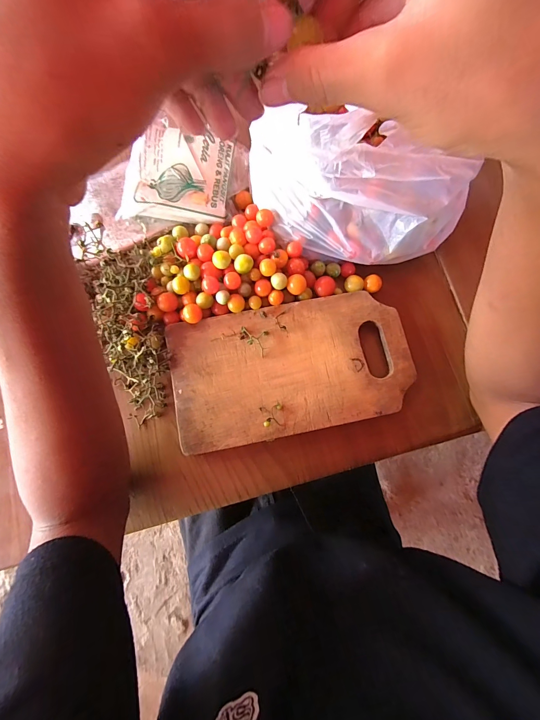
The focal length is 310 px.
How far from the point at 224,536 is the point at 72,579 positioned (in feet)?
0.916

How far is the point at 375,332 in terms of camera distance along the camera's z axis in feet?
1.136

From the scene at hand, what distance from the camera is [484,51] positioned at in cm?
9.6

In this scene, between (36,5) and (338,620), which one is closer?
(36,5)

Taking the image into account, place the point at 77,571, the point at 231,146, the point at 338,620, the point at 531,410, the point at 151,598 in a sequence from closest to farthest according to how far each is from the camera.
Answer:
the point at 77,571, the point at 531,410, the point at 338,620, the point at 231,146, the point at 151,598

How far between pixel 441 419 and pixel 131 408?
12.79 inches

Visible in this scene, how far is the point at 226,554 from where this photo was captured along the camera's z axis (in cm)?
42.0

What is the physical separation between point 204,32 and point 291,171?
0.776ft

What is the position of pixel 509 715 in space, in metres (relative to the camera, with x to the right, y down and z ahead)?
(0.126, 0.188, 0.164)

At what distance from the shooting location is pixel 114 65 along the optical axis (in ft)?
0.316

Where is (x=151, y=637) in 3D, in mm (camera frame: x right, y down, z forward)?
(-339, 796, 893)

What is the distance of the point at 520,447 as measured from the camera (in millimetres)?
238

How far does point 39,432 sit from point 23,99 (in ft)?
0.503

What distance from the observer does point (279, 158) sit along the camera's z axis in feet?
1.085

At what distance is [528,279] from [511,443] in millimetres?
147

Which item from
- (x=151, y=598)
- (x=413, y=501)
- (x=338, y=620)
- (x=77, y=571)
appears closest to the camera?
(x=77, y=571)

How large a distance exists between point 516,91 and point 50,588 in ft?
0.998

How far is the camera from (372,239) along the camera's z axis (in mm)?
320

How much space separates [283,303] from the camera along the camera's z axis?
334mm

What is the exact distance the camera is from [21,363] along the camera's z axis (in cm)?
14.5

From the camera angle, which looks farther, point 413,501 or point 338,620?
point 413,501

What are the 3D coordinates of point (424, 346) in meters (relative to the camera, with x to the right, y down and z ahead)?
(0.171, -0.015, 0.345)
